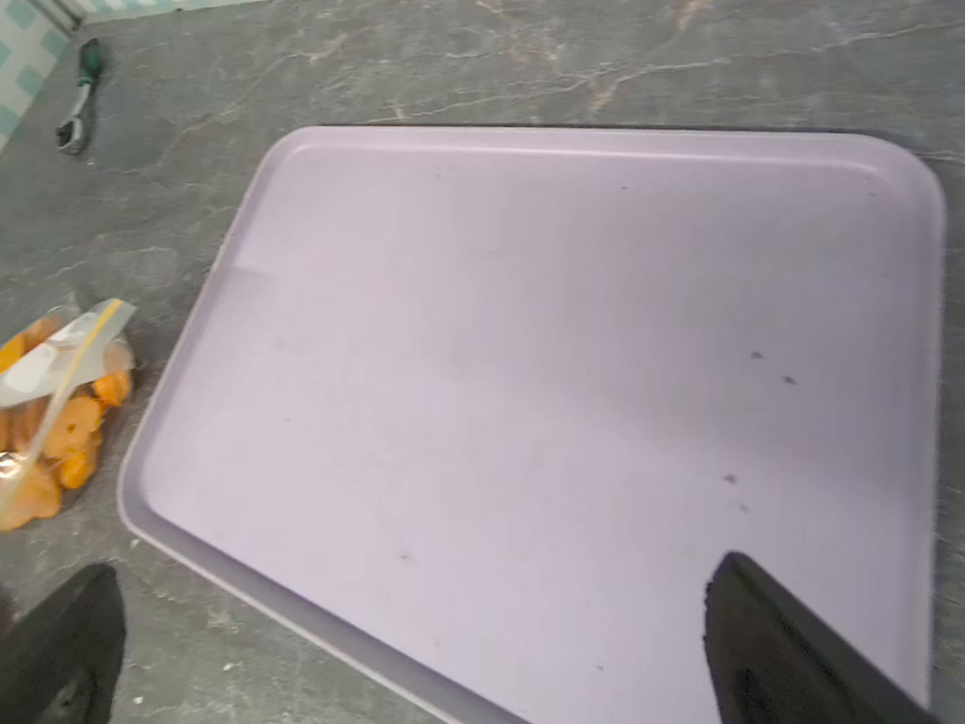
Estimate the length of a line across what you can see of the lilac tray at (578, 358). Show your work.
Actual span ≈ 40.9 cm
Edges: (123, 459), (937, 479)
Apparent span = √((937 - 123)² + (479 - 459)²) = 814 px
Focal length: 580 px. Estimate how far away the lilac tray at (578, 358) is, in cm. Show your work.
Depth = focal length × actual span / apparent span = 580 × 40.9 / 814 = 29.1 cm
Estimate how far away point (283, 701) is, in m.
0.276
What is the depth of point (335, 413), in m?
0.329
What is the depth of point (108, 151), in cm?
56.3
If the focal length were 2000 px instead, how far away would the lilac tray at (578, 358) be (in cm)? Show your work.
Depth = focal length × actual span / apparent span = 2000 × 40.9 / 814 = 100.5 cm
